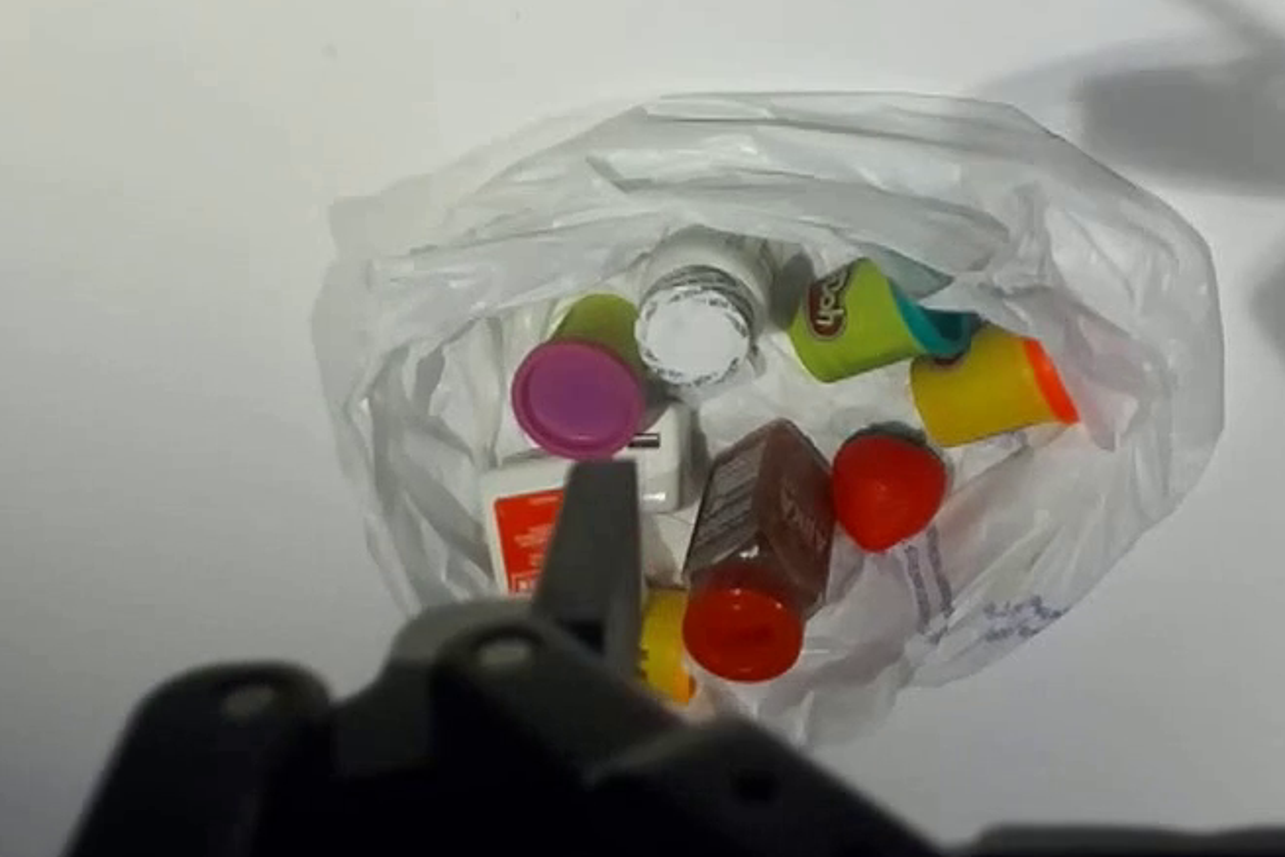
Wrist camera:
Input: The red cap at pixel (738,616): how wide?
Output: I'd estimate 4.4 cm.
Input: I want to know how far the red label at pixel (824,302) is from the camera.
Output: It's 55.6 cm away.
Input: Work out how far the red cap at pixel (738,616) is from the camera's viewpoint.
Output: Somewhere near 50.3 cm.
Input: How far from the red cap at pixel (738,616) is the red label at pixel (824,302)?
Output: About 12.7 cm.
